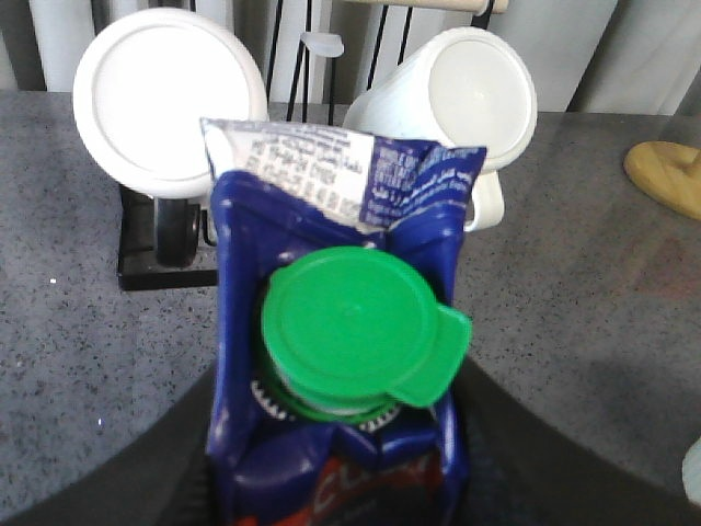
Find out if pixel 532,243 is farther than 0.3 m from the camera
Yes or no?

Yes

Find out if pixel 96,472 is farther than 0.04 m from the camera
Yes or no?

Yes

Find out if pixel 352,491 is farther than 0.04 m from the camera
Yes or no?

Yes

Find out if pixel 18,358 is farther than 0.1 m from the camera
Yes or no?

Yes

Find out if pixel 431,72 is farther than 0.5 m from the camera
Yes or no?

No

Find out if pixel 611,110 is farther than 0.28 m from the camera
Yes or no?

Yes

